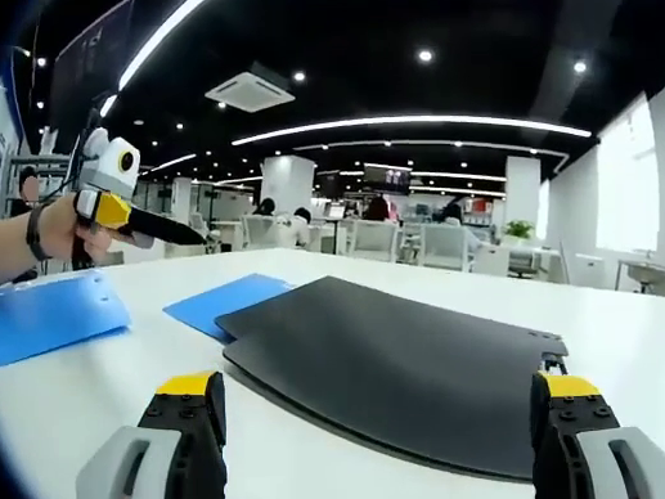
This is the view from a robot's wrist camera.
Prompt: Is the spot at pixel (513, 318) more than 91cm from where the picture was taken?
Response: No

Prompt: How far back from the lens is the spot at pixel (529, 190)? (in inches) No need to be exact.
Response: Approximately 175in

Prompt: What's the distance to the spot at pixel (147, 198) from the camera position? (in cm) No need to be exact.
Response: Approximately 526cm

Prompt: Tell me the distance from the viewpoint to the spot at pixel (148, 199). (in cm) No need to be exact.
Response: Approximately 528cm

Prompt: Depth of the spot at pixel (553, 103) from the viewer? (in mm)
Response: Approximately 2368mm

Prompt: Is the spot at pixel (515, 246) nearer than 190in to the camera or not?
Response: Yes

